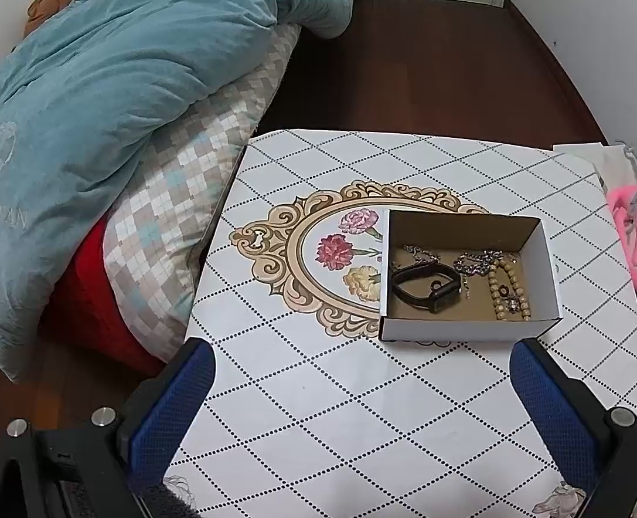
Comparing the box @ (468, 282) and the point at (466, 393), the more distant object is the box @ (468, 282).
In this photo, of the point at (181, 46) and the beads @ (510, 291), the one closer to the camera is the beads @ (510, 291).
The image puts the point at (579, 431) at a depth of 6.1 centimeters.
